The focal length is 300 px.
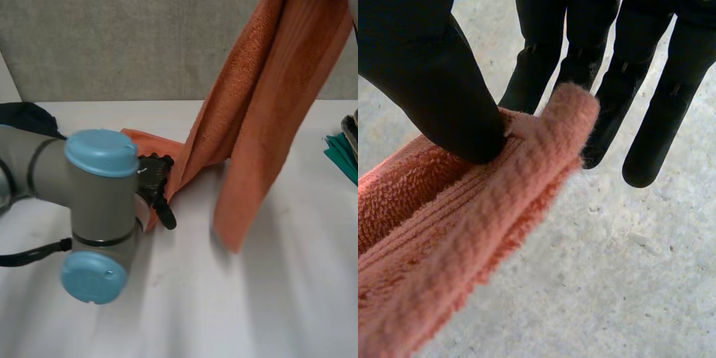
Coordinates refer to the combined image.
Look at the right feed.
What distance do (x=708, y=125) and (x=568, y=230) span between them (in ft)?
1.414

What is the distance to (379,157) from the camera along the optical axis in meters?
0.763

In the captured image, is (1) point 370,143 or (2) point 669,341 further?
(1) point 370,143

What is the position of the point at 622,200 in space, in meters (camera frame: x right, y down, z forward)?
(0.200, 0.050, 0.682)

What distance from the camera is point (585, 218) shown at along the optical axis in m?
0.679

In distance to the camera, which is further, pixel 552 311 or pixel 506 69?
pixel 506 69

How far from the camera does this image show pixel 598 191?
69.3 cm

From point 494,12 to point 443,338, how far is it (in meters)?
0.857

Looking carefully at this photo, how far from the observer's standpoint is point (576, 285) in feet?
2.117

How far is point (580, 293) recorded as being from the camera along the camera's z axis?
25.20 inches

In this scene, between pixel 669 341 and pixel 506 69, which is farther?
pixel 506 69

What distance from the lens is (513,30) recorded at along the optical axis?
82.3 centimetres

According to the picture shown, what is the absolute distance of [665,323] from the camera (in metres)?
0.609

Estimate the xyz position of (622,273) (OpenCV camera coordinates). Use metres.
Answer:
(0.190, 0.208, 0.642)

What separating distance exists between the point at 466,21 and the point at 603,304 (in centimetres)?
83.1

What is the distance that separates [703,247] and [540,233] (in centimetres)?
36.4

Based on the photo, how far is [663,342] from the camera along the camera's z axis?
60.0cm
